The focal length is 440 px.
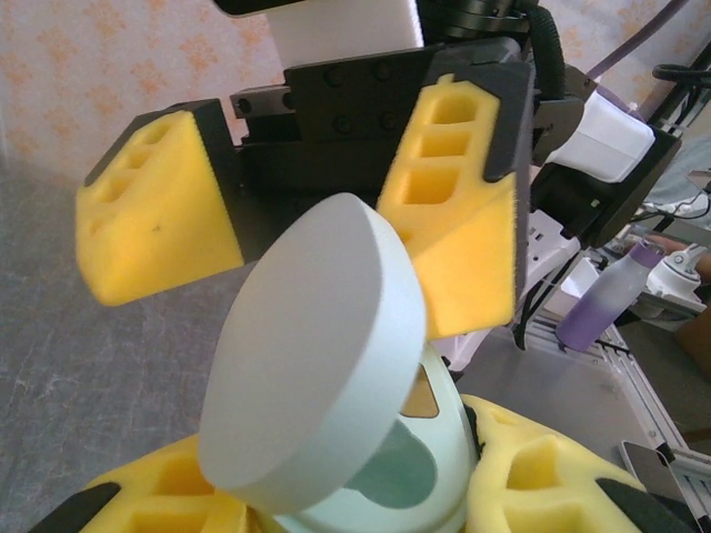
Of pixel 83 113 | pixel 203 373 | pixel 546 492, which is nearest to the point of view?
pixel 546 492

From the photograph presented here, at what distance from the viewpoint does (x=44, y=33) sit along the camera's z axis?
66.1 cm

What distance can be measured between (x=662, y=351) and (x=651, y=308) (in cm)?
176.7

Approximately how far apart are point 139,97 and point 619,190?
694 mm

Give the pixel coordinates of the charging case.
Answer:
[333,366]

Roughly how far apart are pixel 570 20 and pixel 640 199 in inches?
13.06

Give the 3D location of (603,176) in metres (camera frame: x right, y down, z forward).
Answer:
(0.225, -0.081, 0.385)

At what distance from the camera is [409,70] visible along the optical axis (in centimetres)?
12.9

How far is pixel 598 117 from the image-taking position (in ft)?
1.03

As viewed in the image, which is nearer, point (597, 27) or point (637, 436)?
point (597, 27)

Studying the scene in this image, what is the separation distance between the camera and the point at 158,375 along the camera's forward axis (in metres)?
0.53

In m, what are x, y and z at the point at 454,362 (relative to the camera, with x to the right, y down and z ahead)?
(0.114, 0.103, 0.474)

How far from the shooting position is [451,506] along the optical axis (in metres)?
0.07

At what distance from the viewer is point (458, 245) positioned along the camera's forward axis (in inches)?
3.18

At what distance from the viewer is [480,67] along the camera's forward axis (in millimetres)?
106

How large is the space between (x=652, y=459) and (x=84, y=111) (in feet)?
3.56

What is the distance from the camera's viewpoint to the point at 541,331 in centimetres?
88.3

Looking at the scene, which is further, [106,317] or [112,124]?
[112,124]
